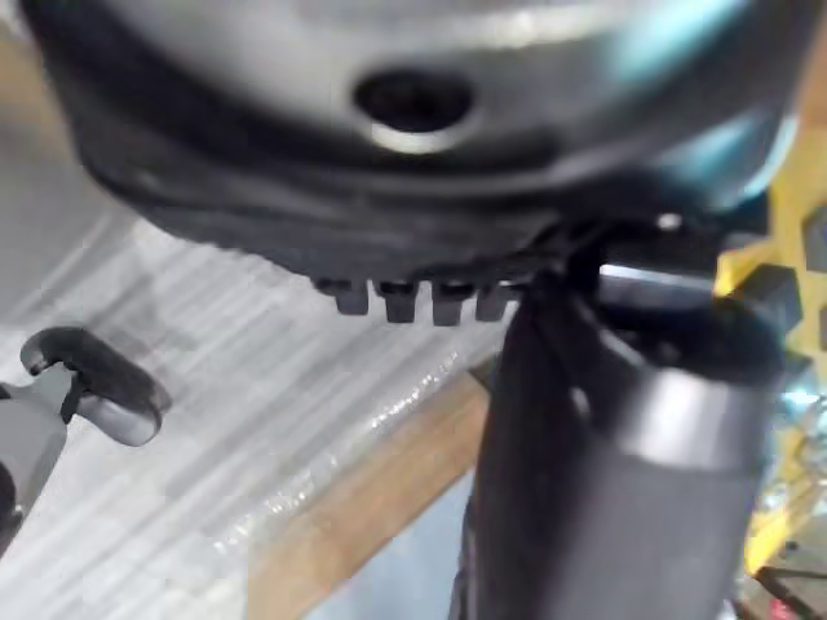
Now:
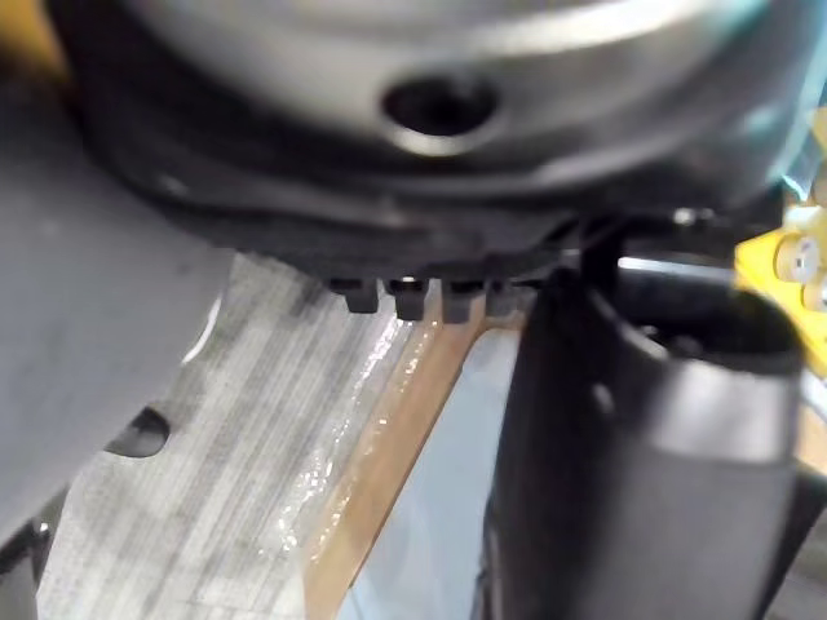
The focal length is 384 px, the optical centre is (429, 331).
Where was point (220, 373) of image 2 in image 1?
[249, 387]
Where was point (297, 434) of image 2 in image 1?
[288, 453]
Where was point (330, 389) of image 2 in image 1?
[331, 423]
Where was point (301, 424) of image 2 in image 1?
[295, 445]
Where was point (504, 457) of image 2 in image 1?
on the gripper
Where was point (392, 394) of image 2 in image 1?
[388, 455]
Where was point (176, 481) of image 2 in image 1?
[171, 464]
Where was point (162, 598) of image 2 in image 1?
[111, 559]
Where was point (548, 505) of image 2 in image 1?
on the gripper
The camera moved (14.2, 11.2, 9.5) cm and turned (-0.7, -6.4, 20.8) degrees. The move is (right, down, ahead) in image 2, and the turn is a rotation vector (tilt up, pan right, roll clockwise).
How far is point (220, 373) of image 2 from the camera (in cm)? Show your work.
In image 1: (249, 387)
Lens distortion: small
Without the rotation = (249, 387) rotated by (0.7, 6.4, -20.8) degrees = (327, 430)
Shift in x = 327 - 220 = 107 px
Pixels from centre = 327 - 429 = -102 px
Depth = (focal length · move right - pixels from centre · move ahead) / shift = (384 · 14.2 - (-102) · 9.5) / 107 = (5452.8 - (-969)) / 107 = 6421.8 / 107 = 60.0 cm
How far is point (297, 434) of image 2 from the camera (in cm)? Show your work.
In image 1: (288, 453)
Lens distortion: small
Without the rotation = (288, 453) rotated by (0.7, 6.4, -20.8) degrees = (384, 478)
Shift in x = 384 - 297 = 87 px
Pixels from centre = 384 - 429 = -45 px
Depth = (focal length · move right - pixels from centre · move ahead) / shift = (384 · 14.2 - (-45) · 9.5) / 87 = (5452.8 - (-427.5)) / 87 = 5880.3 / 87 = 67.6 cm
